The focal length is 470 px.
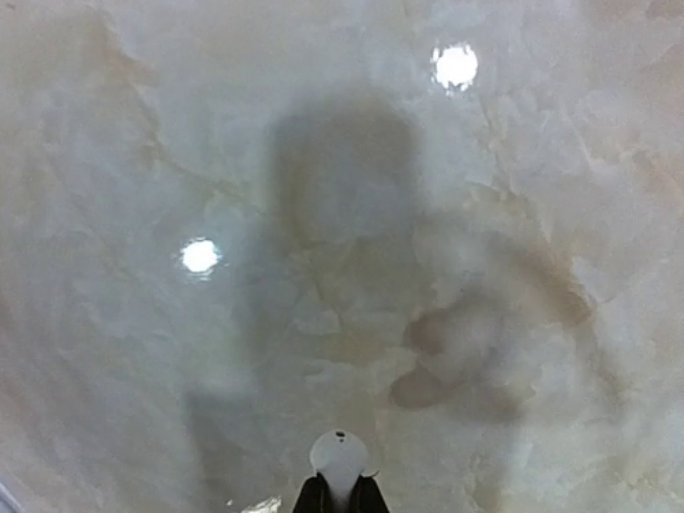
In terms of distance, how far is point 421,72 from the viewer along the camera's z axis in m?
0.109

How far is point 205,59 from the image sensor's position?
11.4 centimetres

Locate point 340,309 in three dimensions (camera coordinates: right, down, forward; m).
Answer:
(0.000, 0.015, 0.129)

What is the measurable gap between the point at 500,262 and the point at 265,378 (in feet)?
0.252

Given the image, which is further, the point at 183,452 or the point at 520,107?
the point at 183,452

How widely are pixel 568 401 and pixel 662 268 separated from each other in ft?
0.163

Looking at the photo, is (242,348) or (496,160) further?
(242,348)

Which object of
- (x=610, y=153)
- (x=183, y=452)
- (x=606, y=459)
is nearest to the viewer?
(x=610, y=153)

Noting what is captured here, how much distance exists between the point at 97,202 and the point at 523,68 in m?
0.127

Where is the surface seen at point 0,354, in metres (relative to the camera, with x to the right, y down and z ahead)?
(-0.142, 0.041, 0.155)

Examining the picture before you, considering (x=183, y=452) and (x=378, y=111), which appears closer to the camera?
(x=378, y=111)

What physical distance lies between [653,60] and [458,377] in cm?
10.6

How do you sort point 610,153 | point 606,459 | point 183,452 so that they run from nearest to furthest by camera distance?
1. point 610,153
2. point 606,459
3. point 183,452

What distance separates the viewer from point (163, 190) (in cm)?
12.6

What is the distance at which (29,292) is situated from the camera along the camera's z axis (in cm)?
14.3

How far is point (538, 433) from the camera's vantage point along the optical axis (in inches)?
5.21

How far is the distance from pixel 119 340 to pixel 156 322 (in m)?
0.018

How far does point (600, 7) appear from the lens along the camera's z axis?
0.317 feet

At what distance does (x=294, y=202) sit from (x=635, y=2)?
10.9 centimetres

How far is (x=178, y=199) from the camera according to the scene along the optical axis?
126 mm

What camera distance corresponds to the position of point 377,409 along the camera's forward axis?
13.6 centimetres

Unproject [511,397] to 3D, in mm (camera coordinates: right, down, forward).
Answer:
(51, 42, 130)

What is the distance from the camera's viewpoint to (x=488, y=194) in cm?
11.5
